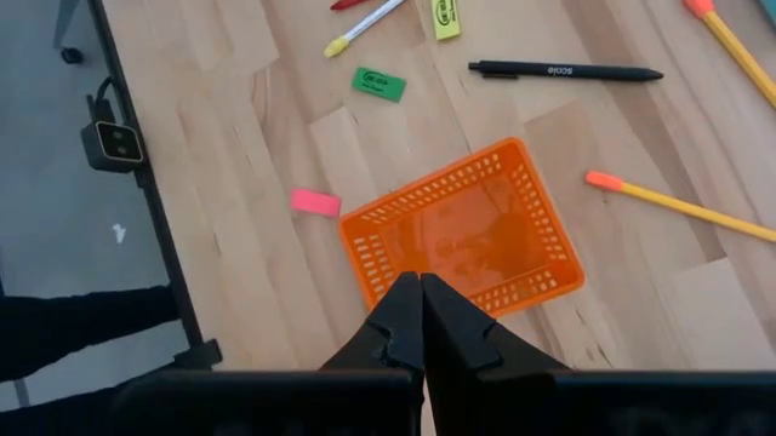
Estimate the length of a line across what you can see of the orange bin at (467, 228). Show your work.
Actual size ≈ 15.1 cm
Edge pixels: (364, 295), (552, 208)
Size in pixels = √((552 − 364)² + (295 − 208)²) = 207 px
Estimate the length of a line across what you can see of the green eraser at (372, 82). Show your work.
Actual size ≈ 4.9 cm
Edge pixels: (354, 77), (403, 91)
Size in pixels = √((403 − 354)² + (91 − 77)²) = 51 px
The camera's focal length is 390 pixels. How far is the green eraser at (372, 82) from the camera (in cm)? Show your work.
Depth = focal length × actual size ÷ size in pixels = 390 × 4.9 ÷ 51 = 37.5 cm
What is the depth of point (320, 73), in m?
0.383
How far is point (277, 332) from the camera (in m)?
0.396
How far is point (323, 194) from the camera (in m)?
0.381
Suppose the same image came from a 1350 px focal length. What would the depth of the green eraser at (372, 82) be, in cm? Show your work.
Depth = focal length × actual size ÷ size in pixels = 1350 × 4.9 ÷ 51 = 129.7 cm
